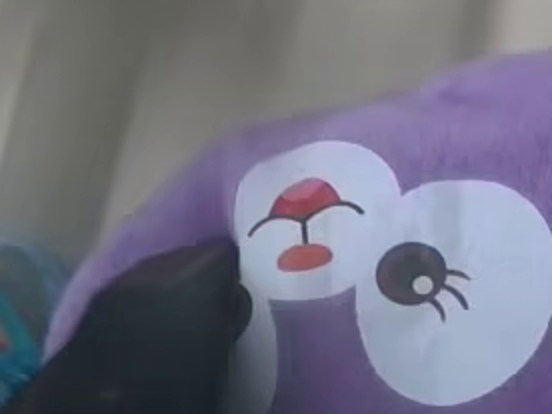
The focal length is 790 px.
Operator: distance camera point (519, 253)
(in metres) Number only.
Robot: 0.086
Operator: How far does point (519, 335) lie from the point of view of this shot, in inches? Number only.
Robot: 3.3
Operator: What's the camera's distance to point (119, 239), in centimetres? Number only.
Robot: 11.6
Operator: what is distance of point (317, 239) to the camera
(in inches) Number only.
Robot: 3.8
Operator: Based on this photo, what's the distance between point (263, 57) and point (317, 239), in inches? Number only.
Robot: 2.8
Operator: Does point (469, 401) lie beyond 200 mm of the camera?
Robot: No
